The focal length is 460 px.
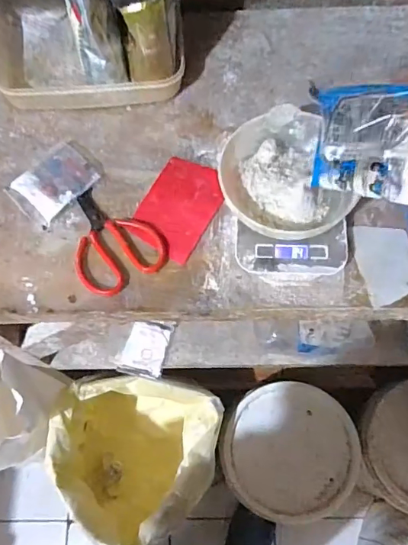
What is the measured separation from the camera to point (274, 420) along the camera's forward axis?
105.6 centimetres

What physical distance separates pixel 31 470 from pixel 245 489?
0.729 metres

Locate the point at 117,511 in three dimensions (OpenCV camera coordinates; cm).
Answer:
(-19.8, 54.9, 99.8)

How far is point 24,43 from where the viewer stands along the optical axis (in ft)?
2.494

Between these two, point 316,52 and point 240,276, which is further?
point 316,52

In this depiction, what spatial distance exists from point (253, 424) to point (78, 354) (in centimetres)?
43.9

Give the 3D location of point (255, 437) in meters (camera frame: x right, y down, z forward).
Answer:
(0.122, 0.389, 1.040)

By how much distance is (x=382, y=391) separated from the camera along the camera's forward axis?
3.517 ft

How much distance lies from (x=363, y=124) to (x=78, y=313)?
397 mm

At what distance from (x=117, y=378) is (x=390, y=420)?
631 millimetres

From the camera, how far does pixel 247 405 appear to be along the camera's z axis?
1.071m

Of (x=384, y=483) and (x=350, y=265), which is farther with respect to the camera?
(x=384, y=483)

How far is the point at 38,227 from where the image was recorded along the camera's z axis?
63.9cm

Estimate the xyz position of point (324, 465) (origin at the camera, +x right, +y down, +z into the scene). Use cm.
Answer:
(27.8, 44.6, 101.3)

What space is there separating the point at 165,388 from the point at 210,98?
1.889 ft

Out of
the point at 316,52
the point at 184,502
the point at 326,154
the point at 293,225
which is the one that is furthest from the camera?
the point at 184,502

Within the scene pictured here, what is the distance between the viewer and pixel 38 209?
64.7 centimetres

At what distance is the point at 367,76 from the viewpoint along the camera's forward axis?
73.9 cm

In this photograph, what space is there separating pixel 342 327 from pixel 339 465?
1.176 ft

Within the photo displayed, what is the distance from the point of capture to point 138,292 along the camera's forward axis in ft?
1.963

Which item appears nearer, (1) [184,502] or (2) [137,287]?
(2) [137,287]

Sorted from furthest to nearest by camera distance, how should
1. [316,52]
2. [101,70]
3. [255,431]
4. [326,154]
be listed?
1. [255,431]
2. [316,52]
3. [101,70]
4. [326,154]

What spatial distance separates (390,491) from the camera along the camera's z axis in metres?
0.979
